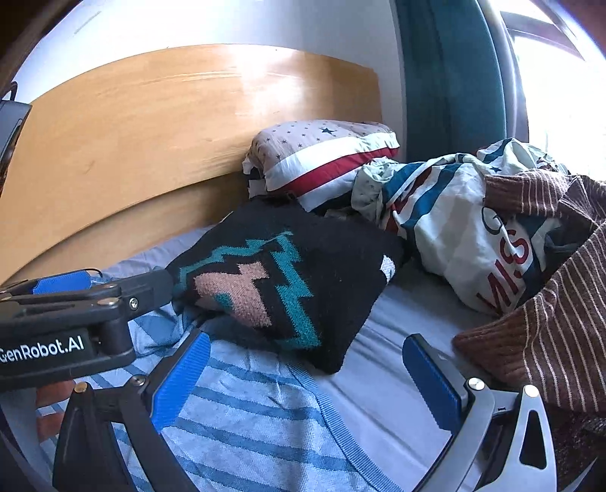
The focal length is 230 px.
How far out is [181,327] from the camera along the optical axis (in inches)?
10.41

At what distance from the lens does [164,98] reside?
39.7 centimetres

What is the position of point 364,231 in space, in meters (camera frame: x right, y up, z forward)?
(0.101, 0.044, 0.380)

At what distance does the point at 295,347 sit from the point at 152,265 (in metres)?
0.366

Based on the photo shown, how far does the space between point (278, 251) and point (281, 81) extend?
0.645 m

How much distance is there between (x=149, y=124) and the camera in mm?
401

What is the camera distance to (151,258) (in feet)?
1.442

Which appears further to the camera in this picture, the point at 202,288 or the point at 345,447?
the point at 202,288

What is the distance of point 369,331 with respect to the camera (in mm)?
267

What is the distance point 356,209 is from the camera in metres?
0.567

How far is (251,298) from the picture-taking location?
0.838 ft

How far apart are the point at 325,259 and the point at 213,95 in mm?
548

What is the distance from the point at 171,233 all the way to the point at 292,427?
561 mm

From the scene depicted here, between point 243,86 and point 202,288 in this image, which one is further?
point 243,86

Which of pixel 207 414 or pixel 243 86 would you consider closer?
pixel 207 414

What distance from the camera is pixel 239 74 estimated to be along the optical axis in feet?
1.658

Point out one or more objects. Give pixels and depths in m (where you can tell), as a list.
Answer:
- brown striped garment [549, 303]
- bedsheet [385, 379]: 0.208 m
- black sweater [303, 271]: 0.290 m

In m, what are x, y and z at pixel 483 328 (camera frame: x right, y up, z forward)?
(0.211, -0.083, 0.205)
